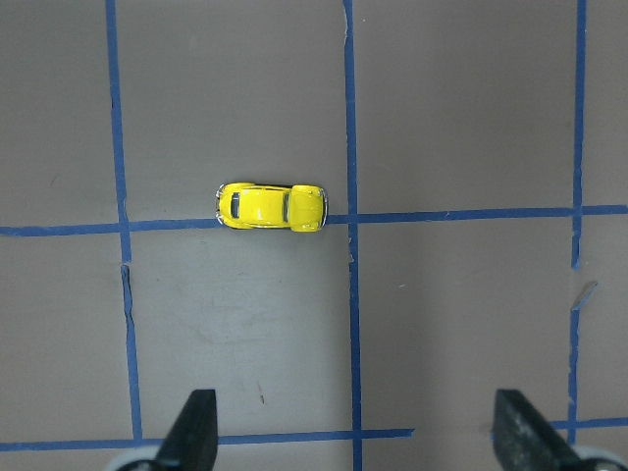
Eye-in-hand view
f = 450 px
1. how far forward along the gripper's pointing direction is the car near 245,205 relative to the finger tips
29.2 cm
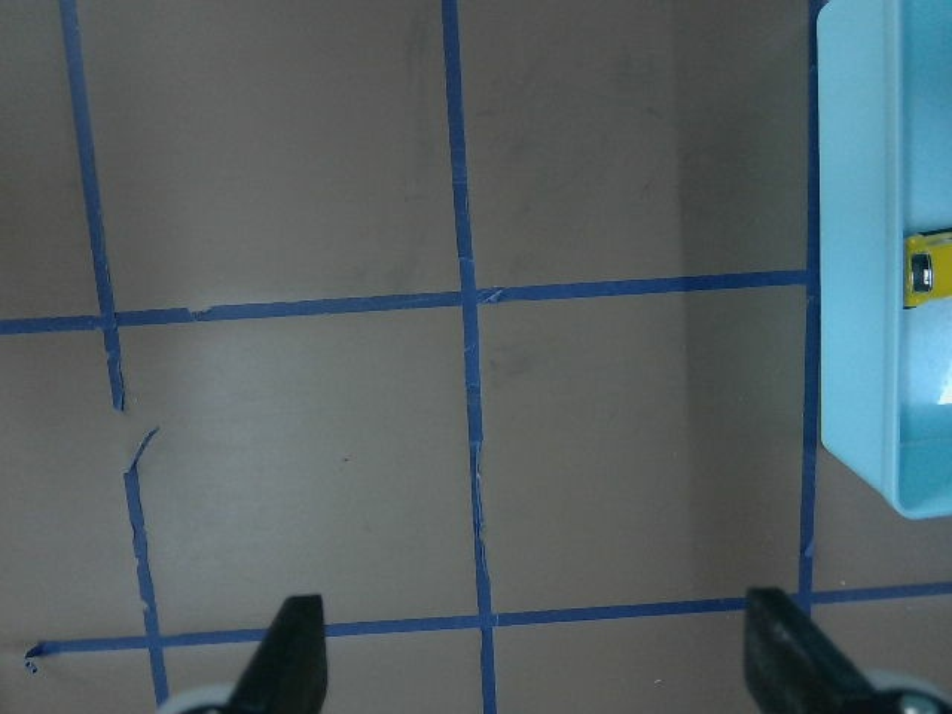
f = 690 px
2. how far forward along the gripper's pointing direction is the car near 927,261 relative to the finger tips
29.2 cm
